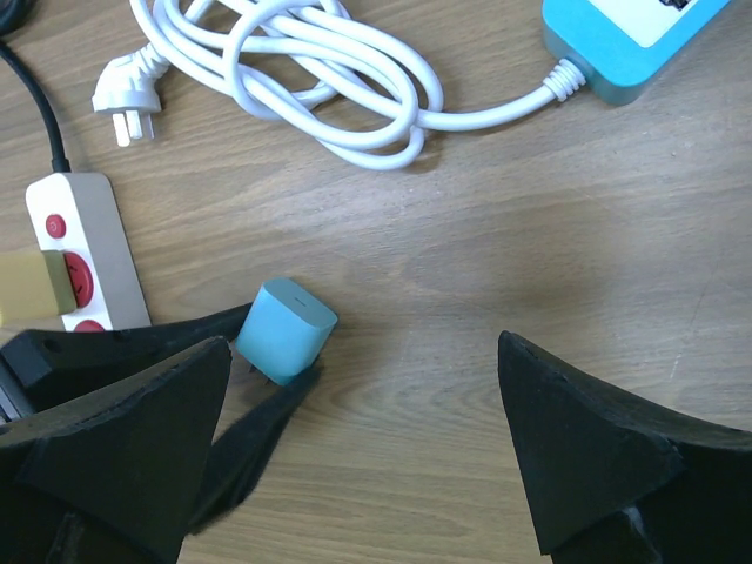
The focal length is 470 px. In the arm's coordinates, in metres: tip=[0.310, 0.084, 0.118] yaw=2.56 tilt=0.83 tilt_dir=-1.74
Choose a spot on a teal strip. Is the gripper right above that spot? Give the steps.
Teal strip: pixel (623, 41)
Where the gripper would land: (443, 301)
Gap right in the picture ≈ 0.074 m
Gap up in the picture ≈ 0.100 m
Picture right, in the arm's axes = (cos(yaw), sin(yaw)) = (cos(2.56), sin(2.56)) = (-0.836, 0.549)
Picture up, in the arm's axes = (-sin(yaw), cos(yaw)) = (-0.549, -0.836)
Move = gap right × picture right + gap up × picture up = 0.074 × (-0.836, 0.549) + 0.100 × (-0.549, -0.836) = (-0.117, -0.043) m
New position = tip + move = (0.310, 0.084) + (-0.117, -0.043) = (0.193, 0.041) m
Distance to move = √((-0.117)² + (-0.043)²) = 0.125 m
Lined up (within 0.02 m)? 0.125 ≥ 0.02, so no
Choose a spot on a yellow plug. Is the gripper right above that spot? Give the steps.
Yellow plug: pixel (29, 288)
Where the gripper would land: (443, 301)
Gap right in the picture ≈ -0.227 m
Gap up in the picture ≈ 0.005 m
Picture right, in the arm's axes = (cos(yaw), sin(yaw)) = (cos(2.56), sin(2.56)) = (-0.836, 0.549)
Picture up, in the arm's axes = (-sin(yaw), cos(yaw)) = (-0.549, -0.836)
Move = gap right × picture right + gap up × picture up = -0.227 × (-0.836, 0.549) + 0.005 × (-0.549, -0.836) = (0.187, -0.129) m
New position = tip + move = (0.310, 0.084) + (0.187, -0.129) = (0.497, -0.045) m
Distance to move = √(0.187² + (-0.129)²) = 0.227 m
Lined up (within 0.02 m)? 0.227 ≥ 0.02, so no
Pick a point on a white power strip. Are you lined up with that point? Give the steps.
White power strip: pixel (86, 242)
Where the gripper would land: (443, 301)
Gap right in the picture ≈ -0.216 m
Gap up in the picture ≈ 0.030 m
Picture right, in the arm's axes = (cos(yaw), sin(yaw)) = (cos(2.56), sin(2.56)) = (-0.836, 0.549)
Picture up, in the arm's axes = (-sin(yaw), cos(yaw)) = (-0.549, -0.836)
Move = gap right × picture right + gap up × picture up = -0.216 × (-0.836, 0.549) + 0.030 × (-0.549, -0.836) = (0.164, -0.144) m
New position = tip + move = (0.310, 0.084) + (0.164, -0.144) = (0.474, -0.060) m
Distance to move = √(0.164² + (-0.144)²) = 0.218 m
Lined up (within 0.02 m)? 0.218 ≥ 0.02, so no
